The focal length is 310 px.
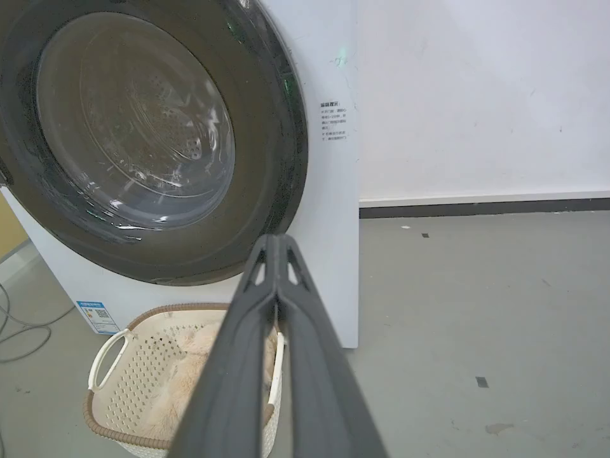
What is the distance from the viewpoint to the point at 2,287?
918 mm

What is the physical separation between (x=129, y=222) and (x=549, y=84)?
1.006m

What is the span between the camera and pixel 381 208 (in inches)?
39.80

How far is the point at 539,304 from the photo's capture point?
718mm

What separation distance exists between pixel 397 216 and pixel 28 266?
132.3 centimetres

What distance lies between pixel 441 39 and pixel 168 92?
666 millimetres

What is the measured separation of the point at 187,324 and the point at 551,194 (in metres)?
1.047

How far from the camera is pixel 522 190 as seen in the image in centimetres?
95.6

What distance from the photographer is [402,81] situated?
80.8 centimetres

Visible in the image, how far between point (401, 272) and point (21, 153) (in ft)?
2.730

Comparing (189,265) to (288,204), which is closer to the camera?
(288,204)

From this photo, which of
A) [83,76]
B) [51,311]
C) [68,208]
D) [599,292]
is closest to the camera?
[83,76]

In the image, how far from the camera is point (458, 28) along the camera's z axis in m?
0.741

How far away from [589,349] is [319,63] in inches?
28.24

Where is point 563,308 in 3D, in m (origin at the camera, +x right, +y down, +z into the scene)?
(0.550, 0.170, 0.703)

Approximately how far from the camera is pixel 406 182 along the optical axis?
96.3cm

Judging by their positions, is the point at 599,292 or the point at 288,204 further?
the point at 599,292

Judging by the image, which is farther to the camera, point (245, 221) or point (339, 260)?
point (339, 260)

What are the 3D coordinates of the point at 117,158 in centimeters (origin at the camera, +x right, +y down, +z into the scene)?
(-31.2, -11.9, 48.5)

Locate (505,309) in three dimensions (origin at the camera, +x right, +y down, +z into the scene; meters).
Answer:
(0.435, 0.176, 0.716)

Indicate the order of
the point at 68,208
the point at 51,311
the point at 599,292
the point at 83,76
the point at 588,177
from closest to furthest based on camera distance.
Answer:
the point at 83,76 < the point at 68,208 < the point at 599,292 < the point at 51,311 < the point at 588,177

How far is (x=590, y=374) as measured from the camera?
1.894 ft

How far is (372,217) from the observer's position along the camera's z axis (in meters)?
1.056
